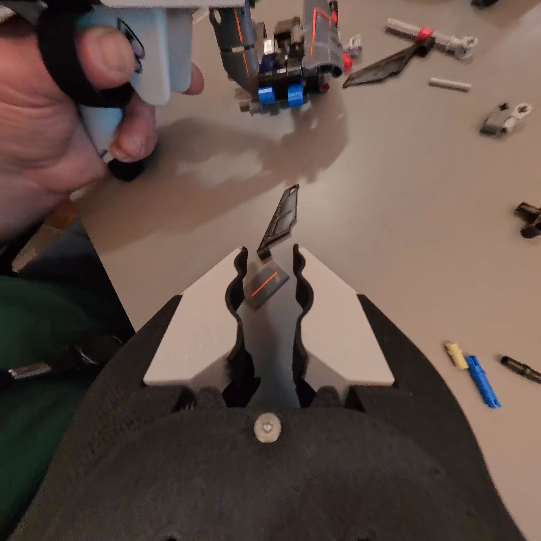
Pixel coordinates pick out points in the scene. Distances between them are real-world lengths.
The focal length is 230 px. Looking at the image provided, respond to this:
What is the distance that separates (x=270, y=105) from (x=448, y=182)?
0.143m

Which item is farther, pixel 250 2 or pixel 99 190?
pixel 99 190

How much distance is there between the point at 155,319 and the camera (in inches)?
3.20

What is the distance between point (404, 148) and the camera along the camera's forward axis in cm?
14.9

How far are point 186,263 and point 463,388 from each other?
18.8 centimetres

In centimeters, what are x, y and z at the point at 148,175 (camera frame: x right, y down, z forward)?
(-11.0, -8.6, 20.6)

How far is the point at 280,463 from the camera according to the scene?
0.044 meters

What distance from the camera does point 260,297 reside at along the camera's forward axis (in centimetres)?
15.3

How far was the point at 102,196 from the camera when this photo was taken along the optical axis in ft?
0.710

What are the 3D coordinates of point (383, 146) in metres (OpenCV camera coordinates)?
(0.076, -0.083, 0.153)

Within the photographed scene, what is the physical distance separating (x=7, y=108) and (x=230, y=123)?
13.4 centimetres

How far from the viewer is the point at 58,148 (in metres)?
0.155

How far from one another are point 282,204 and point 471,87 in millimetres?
139

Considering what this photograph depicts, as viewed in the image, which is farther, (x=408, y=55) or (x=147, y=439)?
(x=408, y=55)

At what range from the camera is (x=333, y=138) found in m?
0.164

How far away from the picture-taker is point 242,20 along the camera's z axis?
113 millimetres

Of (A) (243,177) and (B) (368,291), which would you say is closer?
(B) (368,291)

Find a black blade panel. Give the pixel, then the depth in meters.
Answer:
[281, 219], 0.162 meters
